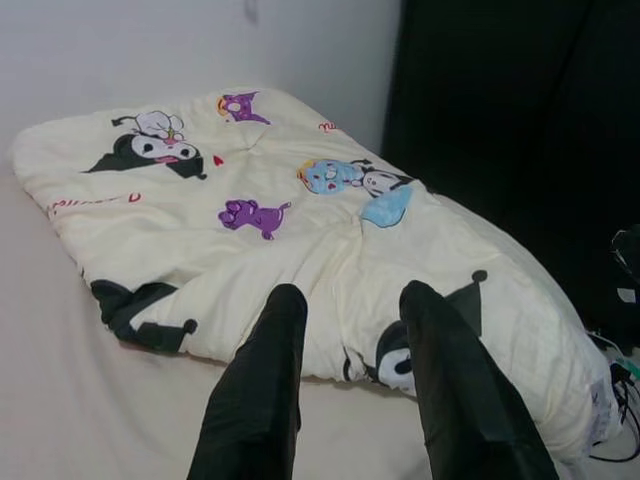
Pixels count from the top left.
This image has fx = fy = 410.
Could you estimate how far point column 95, row 223 is from the camera? Roughly is fine.
Answer:
23 inches
please estimate depth for point column 73, row 195
Roughly is fine.
Answer:
25 inches
Depth of point column 42, row 236 from the viewer? Roughly is fine.
Answer:
25 inches
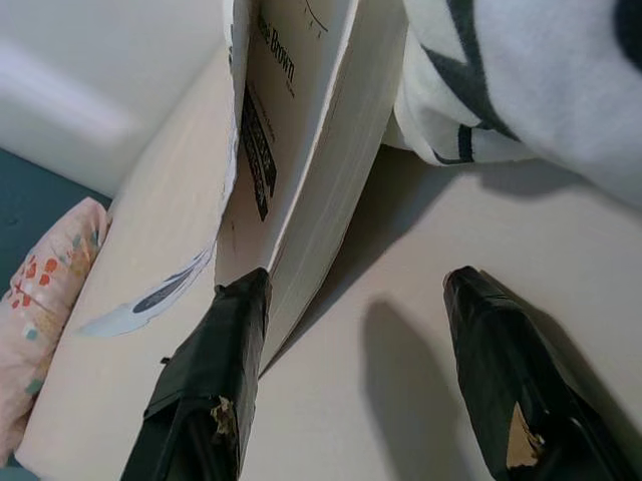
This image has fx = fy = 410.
Could you estimate how far point column 49, row 44 is from the camera? Roughly is fine.
Answer:
37 inches
please estimate depth for point column 235, row 466
Roughly is fine.
Answer:
3 inches
Depth of point column 68, row 30 from the viewer? Roughly is fine.
Answer:
36 inches
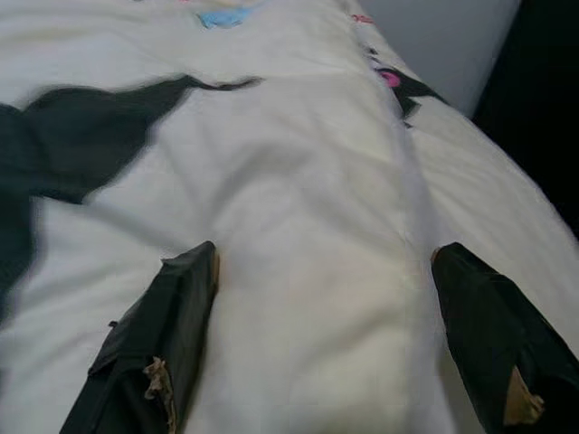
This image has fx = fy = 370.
Could you estimate how far point column 537, row 201 is from the camera? Roughly is fine.
Answer:
11 inches
please estimate depth for point column 166, row 369
Roughly is fine.
Answer:
3 inches
Depth of point column 141, row 180 from the viewer? Roughly is fine.
Answer:
5 inches
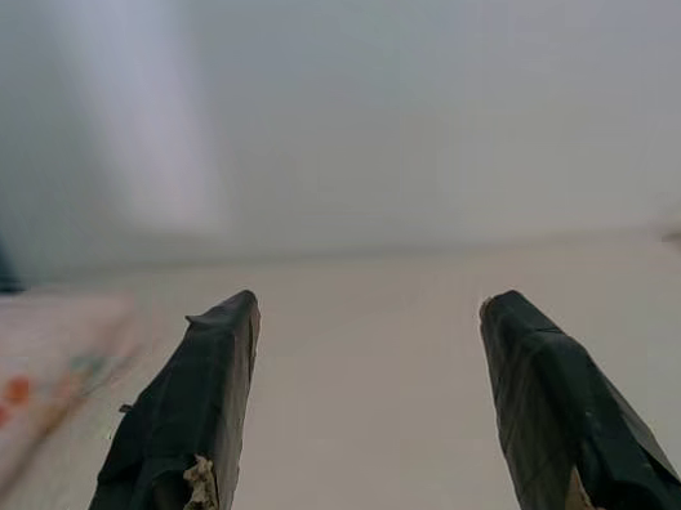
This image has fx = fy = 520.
Could you estimate how far point column 608, row 397 is from the camera? Roughly is fine.
Answer:
3 inches
please estimate depth for point column 230, row 389
Roughly is fine.
Answer:
3 inches
Depth of point column 128, row 316 from the viewer? Roughly is fine.
Answer:
30 inches
